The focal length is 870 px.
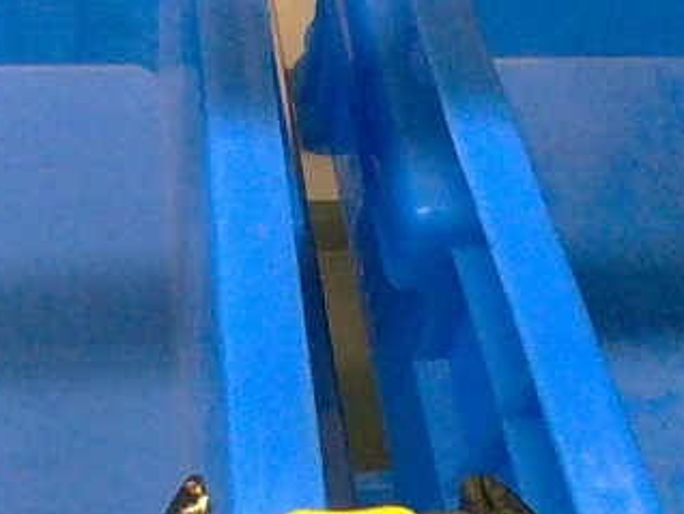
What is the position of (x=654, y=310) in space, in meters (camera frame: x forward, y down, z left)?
(0.378, 0.023, -0.130)

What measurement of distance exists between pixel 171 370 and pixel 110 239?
64 mm

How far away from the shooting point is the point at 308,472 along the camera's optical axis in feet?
0.445

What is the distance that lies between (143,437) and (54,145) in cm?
14.0

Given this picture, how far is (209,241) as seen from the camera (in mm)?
169

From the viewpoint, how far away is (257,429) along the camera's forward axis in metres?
0.139

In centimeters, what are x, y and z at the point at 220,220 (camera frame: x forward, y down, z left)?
(16.4, -0.7, 2.3)

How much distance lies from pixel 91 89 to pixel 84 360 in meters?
0.134

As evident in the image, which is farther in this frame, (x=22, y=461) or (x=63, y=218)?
(x=63, y=218)

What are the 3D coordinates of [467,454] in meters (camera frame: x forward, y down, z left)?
(0.179, 0.041, -0.025)

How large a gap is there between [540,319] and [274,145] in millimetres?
62

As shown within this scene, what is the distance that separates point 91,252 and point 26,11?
11.0cm

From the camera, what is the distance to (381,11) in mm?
218

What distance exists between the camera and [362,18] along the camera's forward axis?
0.228 meters

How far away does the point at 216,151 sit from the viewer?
0.174 metres

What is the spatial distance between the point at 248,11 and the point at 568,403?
0.368ft

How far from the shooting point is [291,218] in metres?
0.167

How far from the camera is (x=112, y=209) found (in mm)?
356

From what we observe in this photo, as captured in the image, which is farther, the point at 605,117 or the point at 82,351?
the point at 605,117

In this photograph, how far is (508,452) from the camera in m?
0.156

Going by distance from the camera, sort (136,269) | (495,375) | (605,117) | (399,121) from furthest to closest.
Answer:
1. (605,117)
2. (136,269)
3. (399,121)
4. (495,375)

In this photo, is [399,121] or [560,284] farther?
[399,121]

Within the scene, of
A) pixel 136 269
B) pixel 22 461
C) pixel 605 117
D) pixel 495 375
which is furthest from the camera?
pixel 605 117
